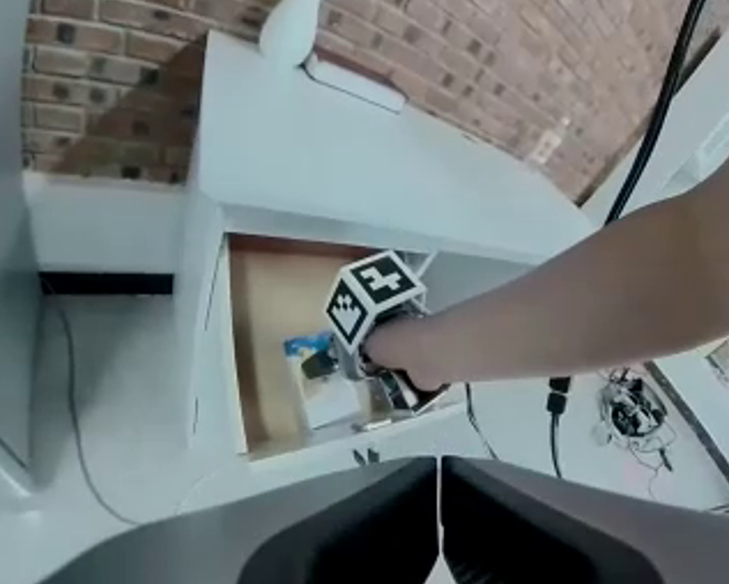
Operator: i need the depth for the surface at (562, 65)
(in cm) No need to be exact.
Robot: 101 centimeters.
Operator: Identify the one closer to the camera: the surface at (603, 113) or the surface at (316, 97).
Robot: The surface at (316, 97).
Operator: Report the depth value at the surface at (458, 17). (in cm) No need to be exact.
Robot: 79 centimeters.
